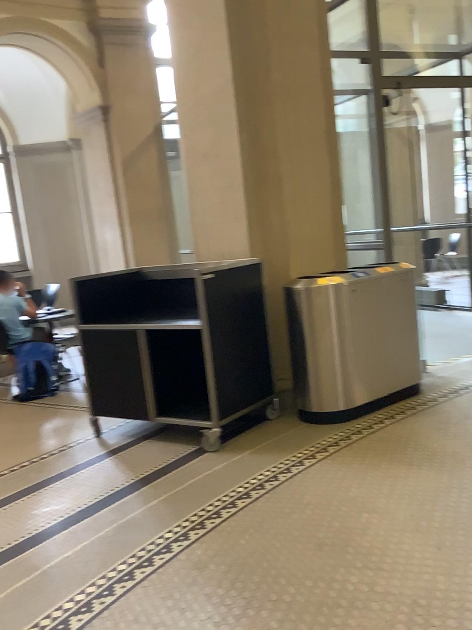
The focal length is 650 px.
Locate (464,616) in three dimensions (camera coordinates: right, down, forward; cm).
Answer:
(79, 104, 222)

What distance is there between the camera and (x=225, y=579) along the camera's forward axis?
2650 millimetres

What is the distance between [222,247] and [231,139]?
79 cm

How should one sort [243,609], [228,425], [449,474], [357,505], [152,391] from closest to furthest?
[243,609]
[357,505]
[449,474]
[228,425]
[152,391]

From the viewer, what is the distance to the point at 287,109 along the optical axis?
16.2 ft

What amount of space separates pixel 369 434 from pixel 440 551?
5.09 ft

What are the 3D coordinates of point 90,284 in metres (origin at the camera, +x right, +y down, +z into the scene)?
(-1.07, -0.22, 4.84)

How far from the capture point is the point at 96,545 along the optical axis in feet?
10.1

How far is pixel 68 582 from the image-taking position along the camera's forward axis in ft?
9.11

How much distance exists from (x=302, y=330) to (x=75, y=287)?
5.61 ft

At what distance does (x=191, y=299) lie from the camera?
4353 mm

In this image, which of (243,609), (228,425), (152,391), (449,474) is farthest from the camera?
(152,391)

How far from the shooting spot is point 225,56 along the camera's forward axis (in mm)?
4791

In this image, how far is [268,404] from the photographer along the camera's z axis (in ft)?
15.9

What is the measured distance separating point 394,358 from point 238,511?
1966 millimetres

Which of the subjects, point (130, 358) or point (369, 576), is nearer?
point (369, 576)

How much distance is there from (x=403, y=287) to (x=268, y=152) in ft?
4.62

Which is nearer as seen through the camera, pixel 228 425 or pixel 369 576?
pixel 369 576

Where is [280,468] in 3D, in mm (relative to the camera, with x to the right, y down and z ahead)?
(261, 896, 3794)

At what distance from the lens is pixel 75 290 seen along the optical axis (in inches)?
192

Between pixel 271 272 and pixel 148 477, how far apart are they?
1851 mm

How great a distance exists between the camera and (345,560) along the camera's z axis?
8.78 feet
